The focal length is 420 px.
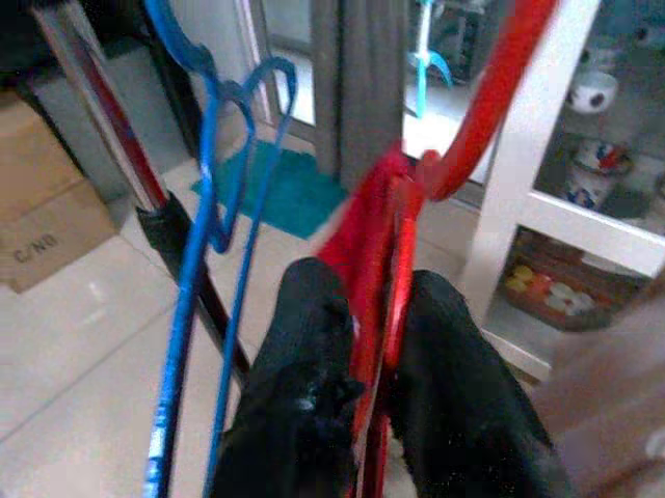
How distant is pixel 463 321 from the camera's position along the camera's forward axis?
2.80 inches

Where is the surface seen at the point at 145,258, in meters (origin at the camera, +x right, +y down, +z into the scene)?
(-0.476, 0.033, 1.052)

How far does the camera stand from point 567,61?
1.337ft

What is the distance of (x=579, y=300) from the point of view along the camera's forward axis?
2.281 feet

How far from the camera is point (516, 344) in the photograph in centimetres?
70.8

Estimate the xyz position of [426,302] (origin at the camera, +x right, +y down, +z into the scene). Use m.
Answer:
(0.016, 0.010, 0.075)

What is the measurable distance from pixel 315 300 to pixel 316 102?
92.9cm

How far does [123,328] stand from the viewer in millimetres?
926

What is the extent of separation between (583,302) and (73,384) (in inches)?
38.96

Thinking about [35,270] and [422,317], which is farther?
[35,270]

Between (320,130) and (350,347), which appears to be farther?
(320,130)

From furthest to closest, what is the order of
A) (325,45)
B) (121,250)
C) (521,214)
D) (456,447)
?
(121,250) → (325,45) → (521,214) → (456,447)

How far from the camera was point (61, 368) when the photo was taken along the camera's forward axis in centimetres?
88.9

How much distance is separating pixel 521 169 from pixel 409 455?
1.653 feet

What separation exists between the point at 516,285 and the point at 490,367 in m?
0.736

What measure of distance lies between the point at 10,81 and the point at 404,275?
3.854ft

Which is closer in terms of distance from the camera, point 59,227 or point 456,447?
point 456,447

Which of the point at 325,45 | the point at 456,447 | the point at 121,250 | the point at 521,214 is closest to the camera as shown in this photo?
the point at 456,447

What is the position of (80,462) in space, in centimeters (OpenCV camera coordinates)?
(-46.5, 39.7, 76.0)

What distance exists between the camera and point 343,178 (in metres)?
1.030

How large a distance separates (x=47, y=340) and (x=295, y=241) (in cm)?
60.6

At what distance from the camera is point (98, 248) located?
1.111m

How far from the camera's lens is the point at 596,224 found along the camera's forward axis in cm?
47.4
